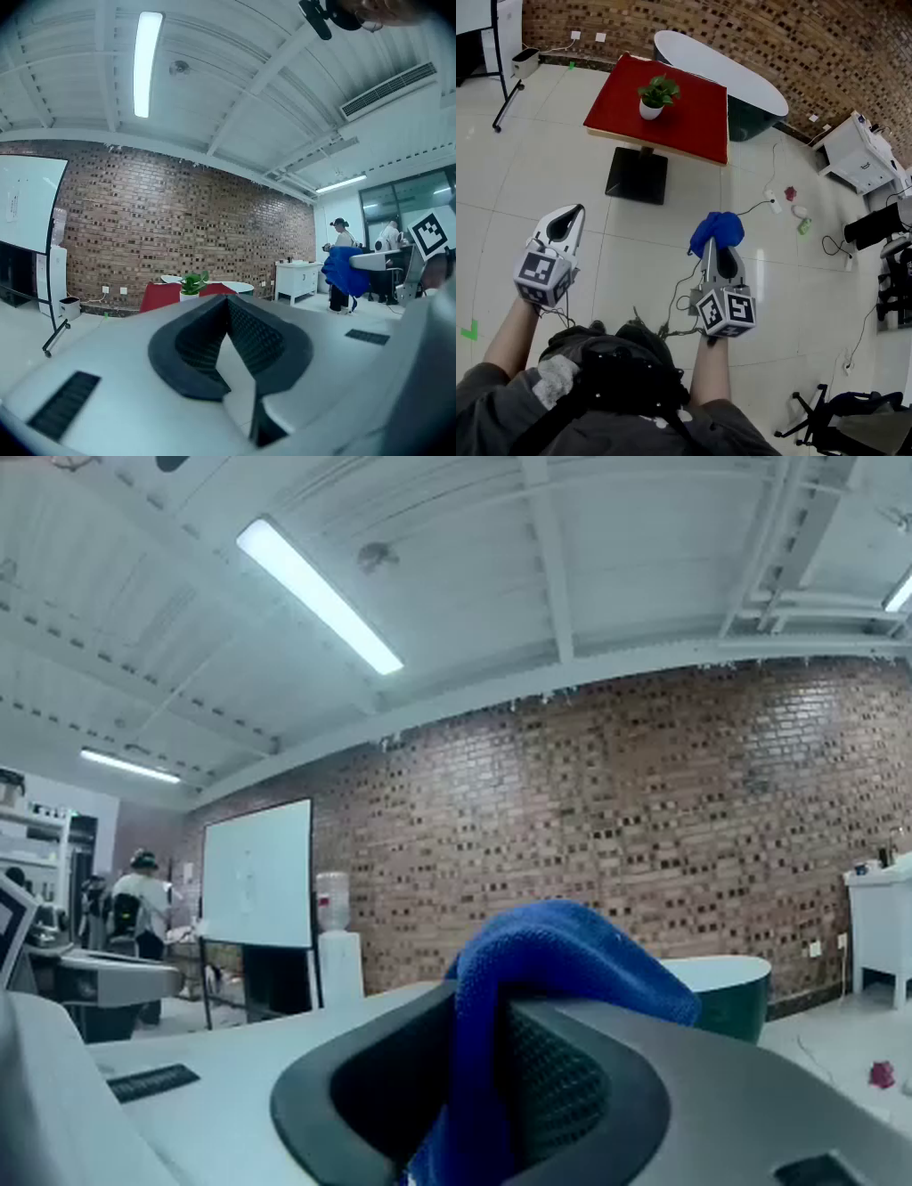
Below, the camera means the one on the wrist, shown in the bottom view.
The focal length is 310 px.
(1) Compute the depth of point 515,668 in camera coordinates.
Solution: about 3.01 m
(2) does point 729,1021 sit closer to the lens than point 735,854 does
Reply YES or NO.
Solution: YES
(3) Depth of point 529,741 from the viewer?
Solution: about 2.69 m
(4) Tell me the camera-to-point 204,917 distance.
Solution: about 2.52 m
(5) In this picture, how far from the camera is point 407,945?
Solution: about 2.74 m
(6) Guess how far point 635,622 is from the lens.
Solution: about 2.44 m
